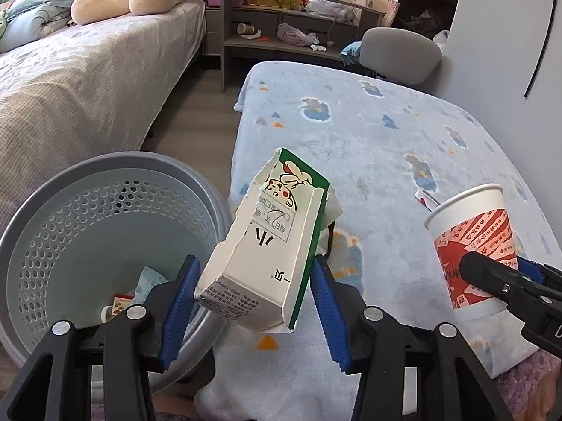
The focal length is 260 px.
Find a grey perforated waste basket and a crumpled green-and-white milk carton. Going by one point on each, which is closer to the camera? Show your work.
Grey perforated waste basket: pixel (52, 218), depth ≈ 25.7 cm
Crumpled green-and-white milk carton: pixel (270, 248), depth ≈ 10.8 cm
Depths: 10.8 < 25.7
Answer: crumpled green-and-white milk carton
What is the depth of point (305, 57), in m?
1.233
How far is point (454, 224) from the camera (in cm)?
13.1
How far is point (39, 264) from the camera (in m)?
0.237
